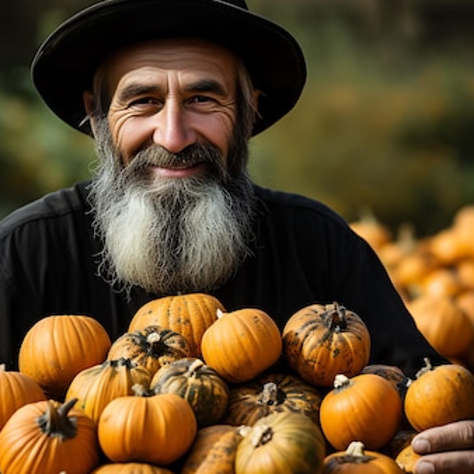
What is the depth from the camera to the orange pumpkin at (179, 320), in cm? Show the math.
Edge pixels: (128, 326), (200, 354)
Real size across the line of sight: about 24.9 cm
Apparent size = sqrt((200 - 128)^2 + (354 - 326)^2) = 77 px
Focal length: about 850 px
Distance from the camera = focal length * real size / apparent size = 850 * 24.9 / 77 = 274.9 cm
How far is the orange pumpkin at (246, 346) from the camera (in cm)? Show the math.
Edge pixels: (200, 346), (282, 346)
Real size across the line of sight: about 24.0 cm
Apparent size = 282 - 200 = 82 px
Distance from the camera = focal length * real size / apparent size = 850 * 24.0 / 82 = 248.8 cm
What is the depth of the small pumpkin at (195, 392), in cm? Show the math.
Edge pixels: (160, 368), (224, 416)
Real size across the line of sight: about 22.2 cm
Apparent size = sqrt((224 - 160)^2 + (416 - 368)^2) = 80 px
Distance from the camera = focal length * real size / apparent size = 850 * 22.2 / 80 = 235.9 cm
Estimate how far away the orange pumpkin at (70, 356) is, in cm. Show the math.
Edge pixels: (28, 377), (97, 320)
Real size across the line of sight: about 27.4 cm
Apparent size = sqrt((97 - 28)^2 + (377 - 320)^2) = 89 px
Distance from the camera = focal length * real size / apparent size = 850 * 27.4 / 89 = 261.7 cm
